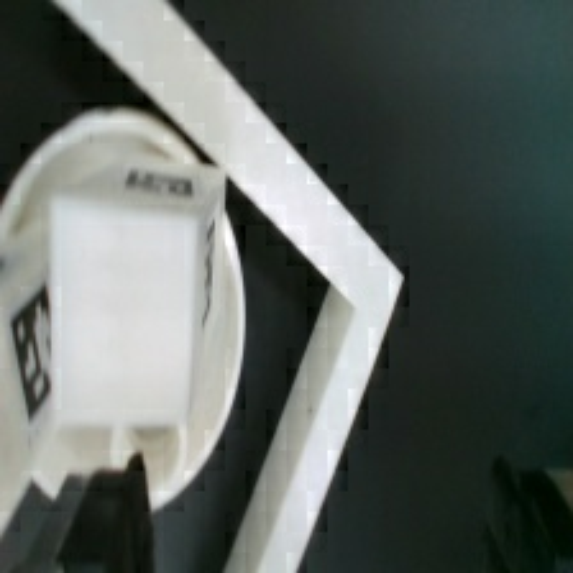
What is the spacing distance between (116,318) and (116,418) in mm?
17

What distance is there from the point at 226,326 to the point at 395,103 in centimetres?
11.5

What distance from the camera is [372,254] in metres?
0.201

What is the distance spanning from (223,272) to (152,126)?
45mm

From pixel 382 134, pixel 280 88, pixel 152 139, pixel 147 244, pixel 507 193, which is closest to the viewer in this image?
pixel 147 244

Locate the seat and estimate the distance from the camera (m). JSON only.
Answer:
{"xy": [90, 149], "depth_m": 0.170}

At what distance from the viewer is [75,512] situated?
0.071m

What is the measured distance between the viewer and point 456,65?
230 millimetres

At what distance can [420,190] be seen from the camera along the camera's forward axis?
23.7 cm

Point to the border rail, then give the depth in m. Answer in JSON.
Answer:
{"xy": [282, 167], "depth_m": 0.178}

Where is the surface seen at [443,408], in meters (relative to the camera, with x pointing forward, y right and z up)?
(0.271, 0.102, -0.048)

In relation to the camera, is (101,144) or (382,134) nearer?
(101,144)

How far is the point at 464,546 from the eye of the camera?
11.82 inches

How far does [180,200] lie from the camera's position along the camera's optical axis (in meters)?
0.120

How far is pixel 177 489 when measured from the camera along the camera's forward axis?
18.8cm

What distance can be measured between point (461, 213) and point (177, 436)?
0.591 feet

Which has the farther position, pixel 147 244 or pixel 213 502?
pixel 213 502

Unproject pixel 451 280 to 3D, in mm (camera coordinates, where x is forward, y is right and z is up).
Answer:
(255, 101, 1)

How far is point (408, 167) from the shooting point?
9.12 inches
